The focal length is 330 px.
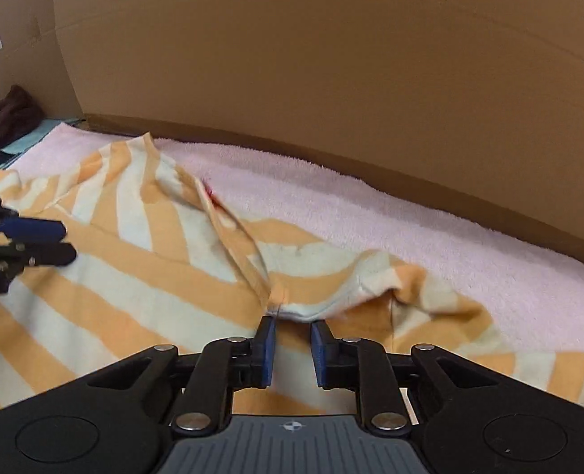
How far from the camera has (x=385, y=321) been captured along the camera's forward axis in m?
0.147

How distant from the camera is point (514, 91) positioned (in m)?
0.166

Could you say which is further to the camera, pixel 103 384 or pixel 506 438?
pixel 103 384

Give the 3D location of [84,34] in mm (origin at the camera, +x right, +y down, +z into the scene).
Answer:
(-248, -246, 286)

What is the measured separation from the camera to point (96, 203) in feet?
0.794

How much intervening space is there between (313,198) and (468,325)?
141mm

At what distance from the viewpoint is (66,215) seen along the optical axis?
0.771 feet

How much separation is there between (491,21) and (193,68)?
9.74 inches

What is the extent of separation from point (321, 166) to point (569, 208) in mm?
212

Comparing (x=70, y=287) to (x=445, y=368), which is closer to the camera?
(x=445, y=368)

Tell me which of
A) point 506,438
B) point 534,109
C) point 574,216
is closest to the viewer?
point 506,438

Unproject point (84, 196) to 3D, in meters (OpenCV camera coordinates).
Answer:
(-0.181, -0.037, 0.250)

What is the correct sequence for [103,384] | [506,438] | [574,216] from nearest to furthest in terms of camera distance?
[506,438] < [103,384] < [574,216]

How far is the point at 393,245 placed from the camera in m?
0.203

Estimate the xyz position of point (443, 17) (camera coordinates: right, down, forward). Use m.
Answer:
(0.093, -0.138, 0.158)

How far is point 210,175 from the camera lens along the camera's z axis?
265 millimetres

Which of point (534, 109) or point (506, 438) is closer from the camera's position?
point (506, 438)

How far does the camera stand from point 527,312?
0.154m

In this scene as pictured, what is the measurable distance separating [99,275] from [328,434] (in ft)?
0.620

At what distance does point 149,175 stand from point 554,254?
0.326 meters

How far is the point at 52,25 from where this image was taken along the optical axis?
1.095ft

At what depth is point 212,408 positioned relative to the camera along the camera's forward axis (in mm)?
61

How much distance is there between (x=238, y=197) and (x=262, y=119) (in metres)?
0.088
